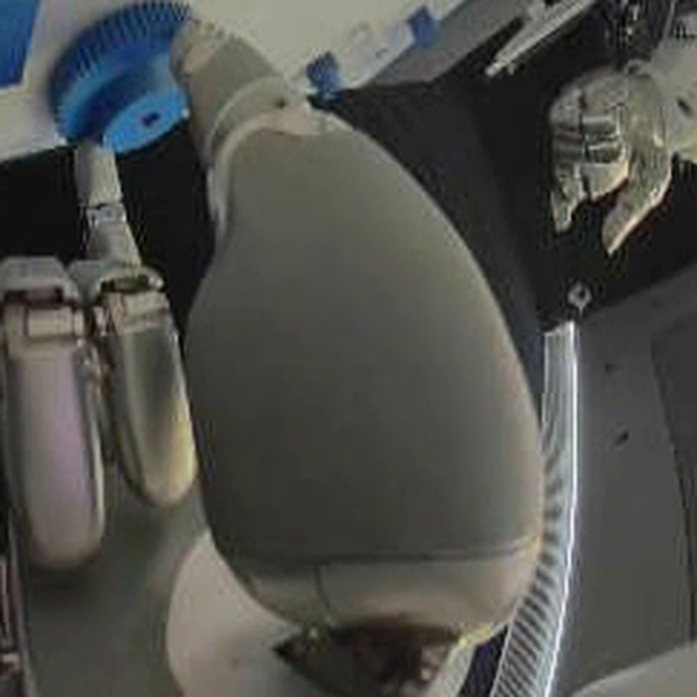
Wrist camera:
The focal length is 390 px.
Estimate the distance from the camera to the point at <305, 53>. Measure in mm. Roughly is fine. 198 millimeters.
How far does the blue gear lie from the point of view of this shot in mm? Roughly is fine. 84 millimeters.
